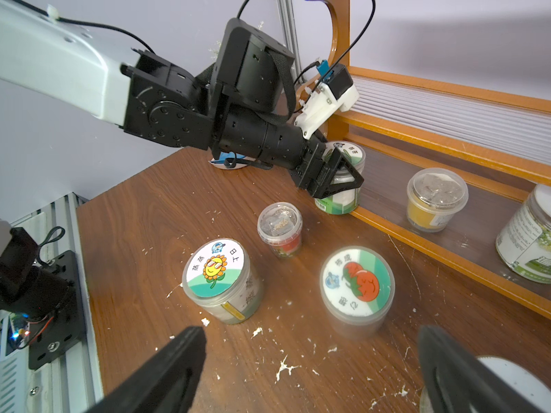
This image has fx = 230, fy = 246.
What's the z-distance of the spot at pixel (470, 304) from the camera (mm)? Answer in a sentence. The depth is 286 mm.
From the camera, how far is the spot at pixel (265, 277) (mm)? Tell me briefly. 389 mm.
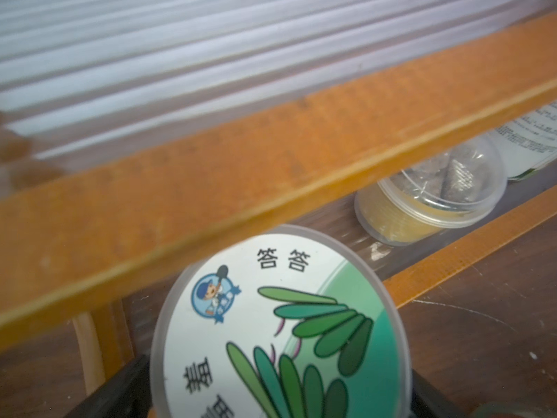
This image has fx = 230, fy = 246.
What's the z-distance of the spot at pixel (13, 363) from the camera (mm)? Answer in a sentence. The depth is 145 mm.
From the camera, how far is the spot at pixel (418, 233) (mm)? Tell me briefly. 168 mm.
